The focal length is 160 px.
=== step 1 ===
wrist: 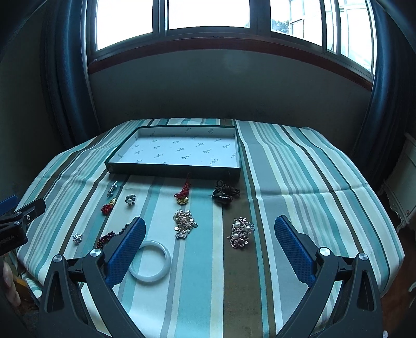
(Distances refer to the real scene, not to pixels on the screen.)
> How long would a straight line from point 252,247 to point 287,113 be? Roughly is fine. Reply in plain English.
They're about 856 mm apart.
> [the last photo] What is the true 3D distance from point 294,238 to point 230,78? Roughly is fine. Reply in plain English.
Roughly 848 mm.
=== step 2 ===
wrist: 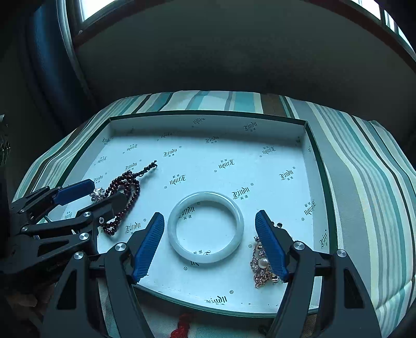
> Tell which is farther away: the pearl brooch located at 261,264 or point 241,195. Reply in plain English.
Point 241,195 is the farther one.
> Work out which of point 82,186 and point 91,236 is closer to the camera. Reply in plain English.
Point 91,236.
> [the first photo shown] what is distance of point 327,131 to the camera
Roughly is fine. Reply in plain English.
Around 852 mm.
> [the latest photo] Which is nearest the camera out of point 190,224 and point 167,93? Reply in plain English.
Point 190,224 is nearer the lens.
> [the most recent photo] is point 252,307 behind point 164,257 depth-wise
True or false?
False.
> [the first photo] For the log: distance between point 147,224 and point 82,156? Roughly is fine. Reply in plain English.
Just about 414 mm.
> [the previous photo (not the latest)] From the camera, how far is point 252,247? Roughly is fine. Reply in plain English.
It's roughly 222 mm from the lens.
